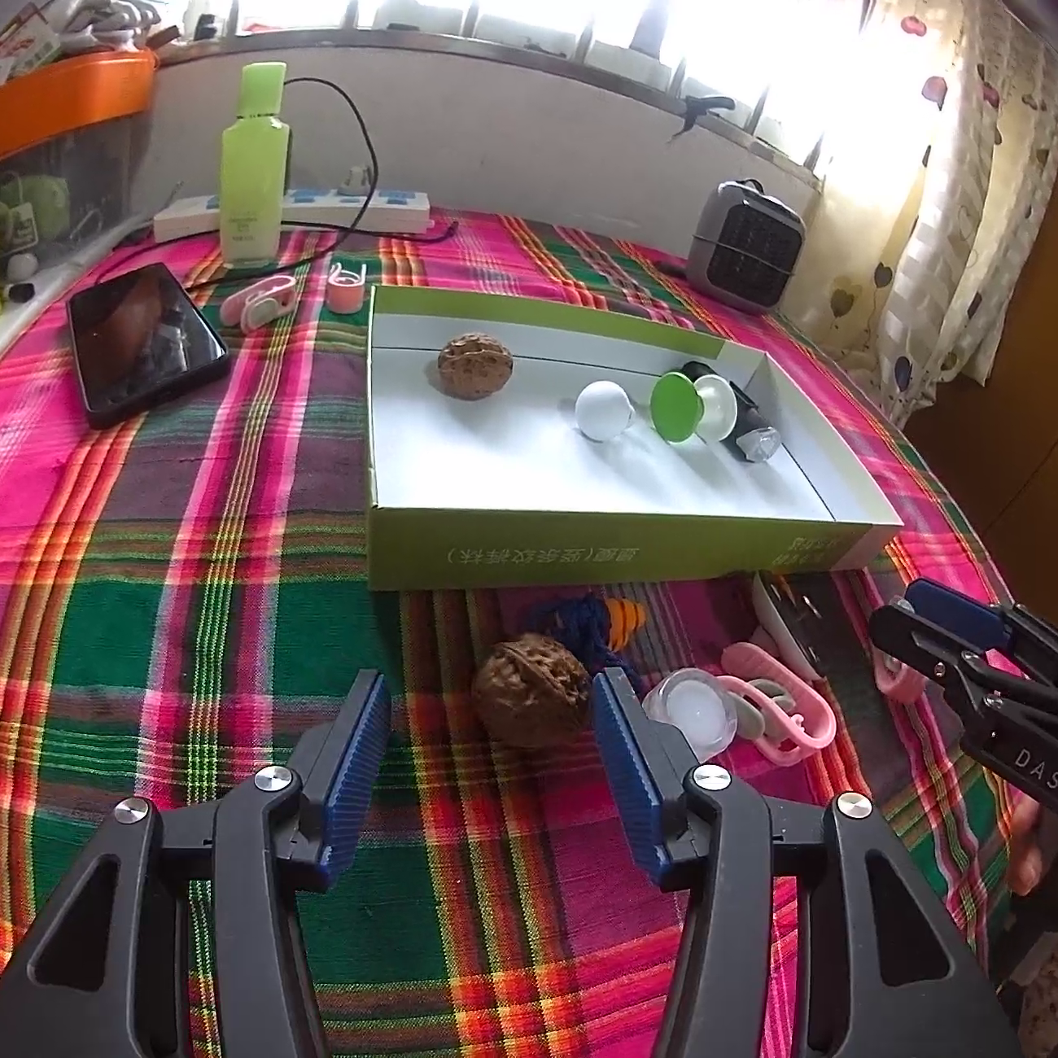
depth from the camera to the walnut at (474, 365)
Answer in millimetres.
I'd say 199 millimetres.
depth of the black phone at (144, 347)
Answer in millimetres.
I'd say 190 millimetres.
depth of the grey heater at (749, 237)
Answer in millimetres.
I'd say 376 millimetres.
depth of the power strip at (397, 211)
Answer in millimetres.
I'd say 352 millimetres.
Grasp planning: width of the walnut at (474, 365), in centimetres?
Something like 3.2 centimetres.
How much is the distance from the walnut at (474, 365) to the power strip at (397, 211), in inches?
Looks like 10.8 inches.
